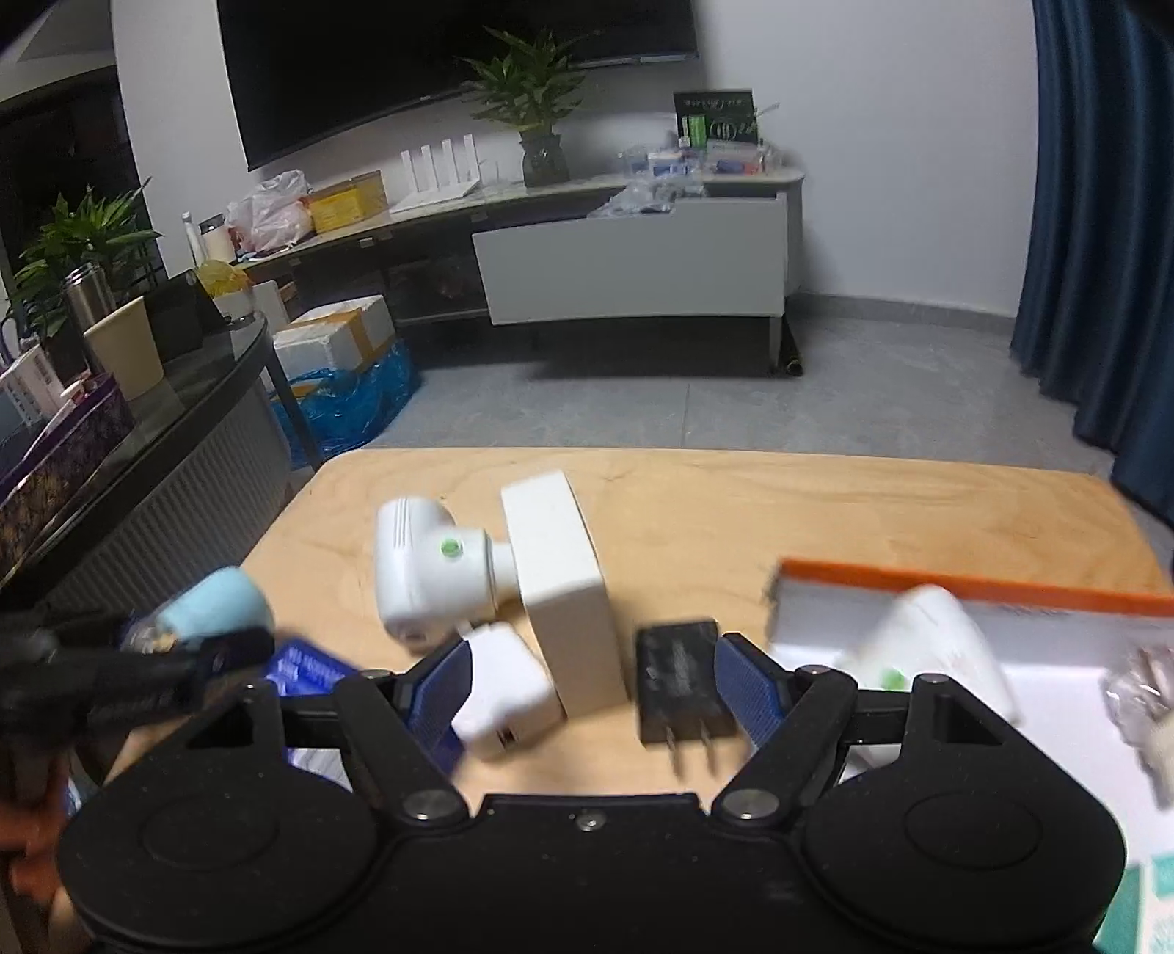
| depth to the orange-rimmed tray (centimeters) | 16 |
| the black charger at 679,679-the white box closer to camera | white box |
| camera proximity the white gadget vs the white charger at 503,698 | white charger |
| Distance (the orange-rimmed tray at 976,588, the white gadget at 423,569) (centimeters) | 21 |
